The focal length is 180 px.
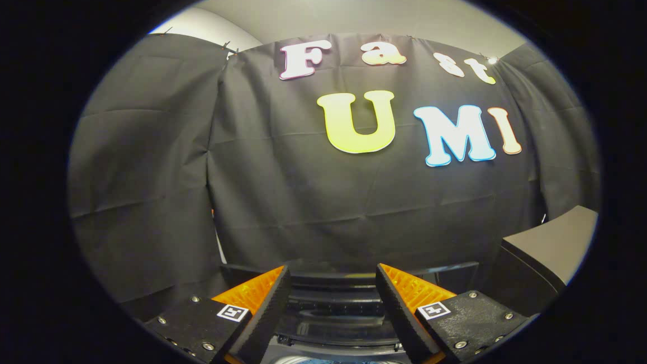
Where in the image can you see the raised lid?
(342,288)

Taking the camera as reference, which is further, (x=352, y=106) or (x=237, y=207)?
(x=352, y=106)

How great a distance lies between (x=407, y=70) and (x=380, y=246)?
0.983 m

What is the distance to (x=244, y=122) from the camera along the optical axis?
0.702 m

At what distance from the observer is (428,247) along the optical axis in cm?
63.2

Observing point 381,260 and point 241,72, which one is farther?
point 241,72

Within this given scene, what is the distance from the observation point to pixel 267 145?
707 millimetres

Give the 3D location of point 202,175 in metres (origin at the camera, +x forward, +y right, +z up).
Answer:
(0.610, -0.478, 0.035)

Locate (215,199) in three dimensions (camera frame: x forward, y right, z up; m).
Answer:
(0.620, -0.420, -0.070)

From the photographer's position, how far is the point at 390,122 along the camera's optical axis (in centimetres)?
70.5

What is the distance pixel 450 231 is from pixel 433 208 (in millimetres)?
147

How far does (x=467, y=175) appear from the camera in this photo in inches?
24.07

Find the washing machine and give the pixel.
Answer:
(337, 325)

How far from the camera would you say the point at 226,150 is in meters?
0.668

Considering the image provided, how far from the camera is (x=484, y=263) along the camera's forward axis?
1.798ft

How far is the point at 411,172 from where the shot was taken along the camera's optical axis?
676 millimetres

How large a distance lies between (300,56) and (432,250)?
1.281 m

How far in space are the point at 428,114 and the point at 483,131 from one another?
29.9 centimetres
